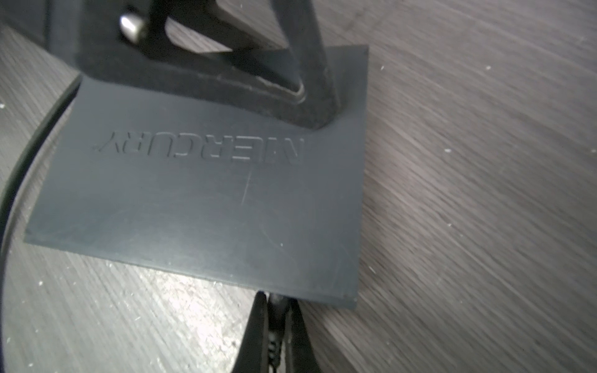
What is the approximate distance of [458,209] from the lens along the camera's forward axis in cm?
9.5

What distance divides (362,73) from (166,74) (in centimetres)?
7.8

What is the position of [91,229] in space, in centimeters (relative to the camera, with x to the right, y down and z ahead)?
(-9.6, 1.9, 10.3)

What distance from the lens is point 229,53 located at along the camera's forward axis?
0.11m

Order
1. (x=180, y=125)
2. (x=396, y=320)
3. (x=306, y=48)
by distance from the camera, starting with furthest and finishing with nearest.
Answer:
1. (x=180, y=125)
2. (x=396, y=320)
3. (x=306, y=48)

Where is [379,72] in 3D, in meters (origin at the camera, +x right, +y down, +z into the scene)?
(0.052, -0.060, 0.117)

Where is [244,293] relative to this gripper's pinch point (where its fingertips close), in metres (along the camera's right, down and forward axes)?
(-0.020, -0.001, 0.011)

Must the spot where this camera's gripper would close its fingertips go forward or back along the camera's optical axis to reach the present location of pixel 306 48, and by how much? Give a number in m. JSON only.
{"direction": "back", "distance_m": 0.027}

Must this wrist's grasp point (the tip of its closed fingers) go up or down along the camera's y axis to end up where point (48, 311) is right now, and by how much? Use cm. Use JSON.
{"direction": "down", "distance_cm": 2.0}

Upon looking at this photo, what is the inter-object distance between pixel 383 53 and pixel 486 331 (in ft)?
0.43

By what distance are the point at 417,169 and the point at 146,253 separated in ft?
0.43

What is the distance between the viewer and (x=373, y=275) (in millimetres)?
95

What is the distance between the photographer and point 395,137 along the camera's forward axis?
0.352ft

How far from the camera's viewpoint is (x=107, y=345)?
4.48 inches

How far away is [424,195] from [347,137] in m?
0.05

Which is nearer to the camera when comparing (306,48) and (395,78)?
(306,48)

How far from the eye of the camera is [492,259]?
89 millimetres

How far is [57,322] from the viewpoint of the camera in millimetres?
123

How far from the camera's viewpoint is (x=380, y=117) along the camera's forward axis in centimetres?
11.1

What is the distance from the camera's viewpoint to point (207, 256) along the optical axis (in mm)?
89

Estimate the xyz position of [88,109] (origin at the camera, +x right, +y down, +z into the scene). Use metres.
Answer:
(-0.119, -0.045, 0.125)

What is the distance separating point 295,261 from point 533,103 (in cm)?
13.1

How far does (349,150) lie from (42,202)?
16.2cm

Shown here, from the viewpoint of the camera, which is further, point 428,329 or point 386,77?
point 386,77

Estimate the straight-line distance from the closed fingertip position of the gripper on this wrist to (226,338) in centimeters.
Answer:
3.4

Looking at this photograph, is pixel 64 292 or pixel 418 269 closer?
pixel 418 269

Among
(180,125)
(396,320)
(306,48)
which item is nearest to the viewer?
(306,48)
